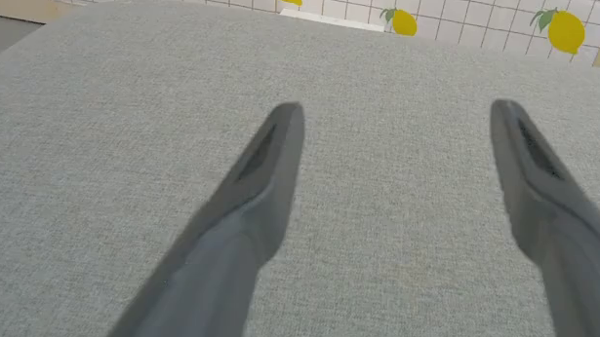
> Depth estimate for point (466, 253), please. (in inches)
Approximately 10.0 inches.
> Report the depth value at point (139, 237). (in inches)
The depth is 10.4 inches.
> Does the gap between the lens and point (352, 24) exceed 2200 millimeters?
nope
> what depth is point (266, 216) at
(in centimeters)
Depth: 8.8 centimeters.
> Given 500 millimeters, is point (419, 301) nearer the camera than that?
yep
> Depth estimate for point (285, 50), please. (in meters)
The camera is 0.414 meters from point (285, 50).
